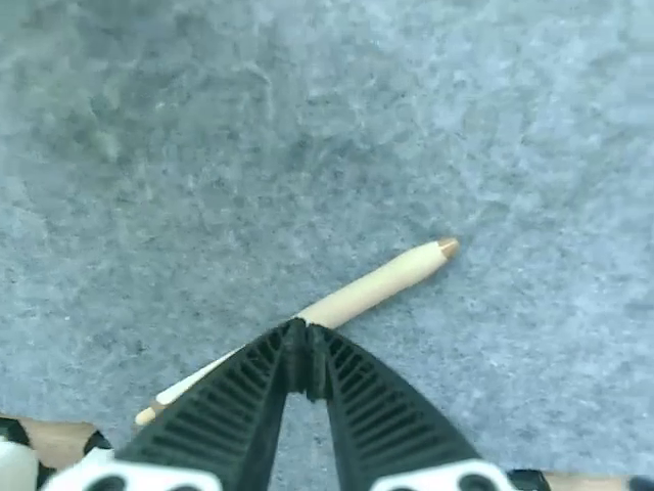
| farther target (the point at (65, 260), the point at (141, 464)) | point at (65, 260) |
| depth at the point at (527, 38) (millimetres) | 136 |
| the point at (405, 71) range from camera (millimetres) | 144 |
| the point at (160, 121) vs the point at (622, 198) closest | point at (622, 198) |
